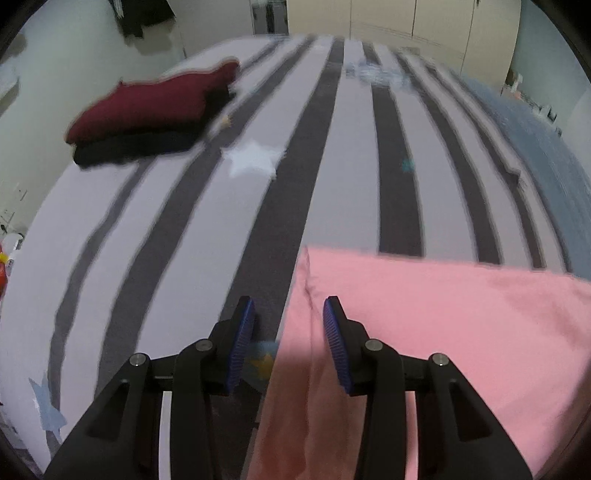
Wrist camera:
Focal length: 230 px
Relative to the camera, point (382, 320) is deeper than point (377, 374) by sixty-nine millimetres.
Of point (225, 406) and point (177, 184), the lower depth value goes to point (225, 406).
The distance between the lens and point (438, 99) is three hundred thirty-six millimetres.
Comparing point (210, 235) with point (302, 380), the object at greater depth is point (210, 235).
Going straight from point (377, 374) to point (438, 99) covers five hundred fifteen millimetres.
